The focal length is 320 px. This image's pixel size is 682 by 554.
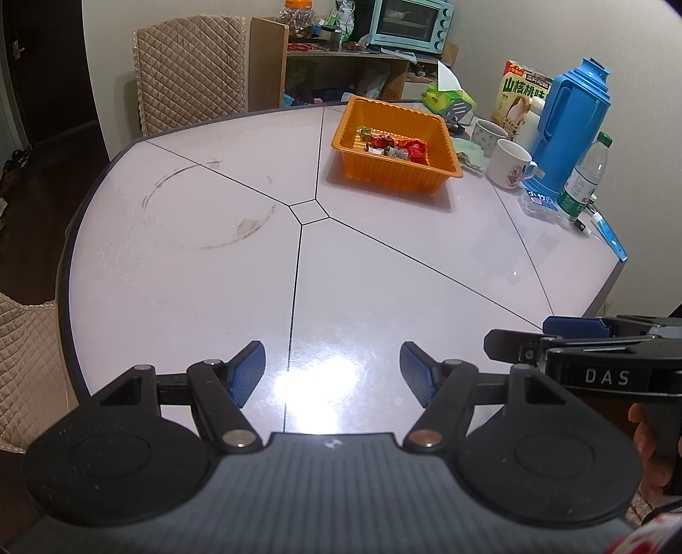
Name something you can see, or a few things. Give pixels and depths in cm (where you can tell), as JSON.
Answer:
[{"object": "snack box", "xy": [517, 96], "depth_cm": 65.4}, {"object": "orange plastic tray", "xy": [353, 164], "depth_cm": 49.7}, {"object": "blue thermos", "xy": [567, 124], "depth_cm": 48.0}, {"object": "water bottle", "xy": [584, 179]}, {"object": "white table", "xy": [362, 277], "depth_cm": 39.4}]

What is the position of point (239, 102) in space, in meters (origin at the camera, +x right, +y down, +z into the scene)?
(-0.375, -0.674, 1.118)

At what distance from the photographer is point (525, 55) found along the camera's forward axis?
917 mm

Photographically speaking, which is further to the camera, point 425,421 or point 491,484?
point 425,421

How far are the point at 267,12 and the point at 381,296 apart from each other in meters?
1.399

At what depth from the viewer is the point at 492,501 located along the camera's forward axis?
0.124 ft

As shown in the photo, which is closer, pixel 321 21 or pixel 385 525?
pixel 385 525

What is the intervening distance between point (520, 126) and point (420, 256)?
0.545 m

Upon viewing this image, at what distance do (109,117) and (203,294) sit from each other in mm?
1313

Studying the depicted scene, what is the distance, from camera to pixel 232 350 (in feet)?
1.018

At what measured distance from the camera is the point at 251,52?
1154 mm

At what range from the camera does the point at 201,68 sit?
3.107ft

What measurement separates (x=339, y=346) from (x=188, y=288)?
0.188 m

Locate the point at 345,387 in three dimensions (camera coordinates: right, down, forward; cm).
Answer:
(1.3, 11.7, 30.2)

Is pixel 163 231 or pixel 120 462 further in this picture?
pixel 163 231

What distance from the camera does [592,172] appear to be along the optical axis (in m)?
0.442

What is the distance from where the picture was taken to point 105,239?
377 mm

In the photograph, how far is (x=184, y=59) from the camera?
89.2 cm
